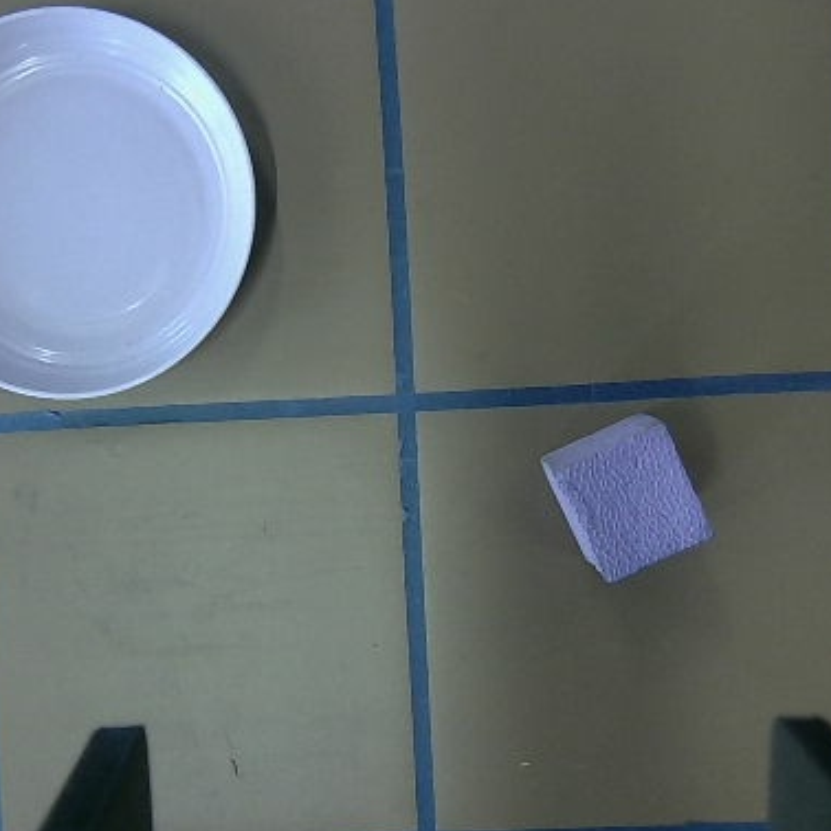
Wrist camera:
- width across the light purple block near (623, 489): 58 mm.
